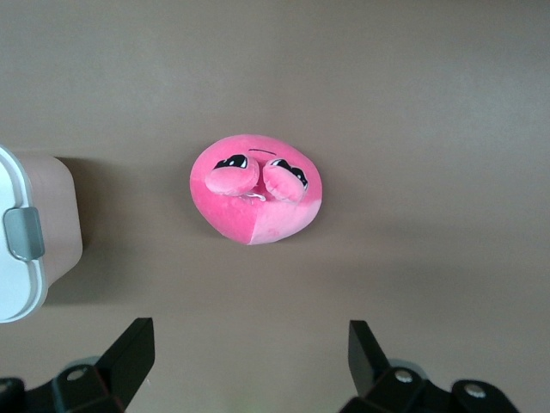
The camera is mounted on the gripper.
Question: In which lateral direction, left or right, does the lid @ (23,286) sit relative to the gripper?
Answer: Left

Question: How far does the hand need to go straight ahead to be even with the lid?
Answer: About 0.254 meters

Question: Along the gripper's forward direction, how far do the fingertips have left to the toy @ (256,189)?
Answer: About 0.244 meters

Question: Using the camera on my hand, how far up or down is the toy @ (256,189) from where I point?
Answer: 0.054 meters up

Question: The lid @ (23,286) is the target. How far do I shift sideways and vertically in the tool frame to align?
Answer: 0.311 meters left / 0.070 meters down

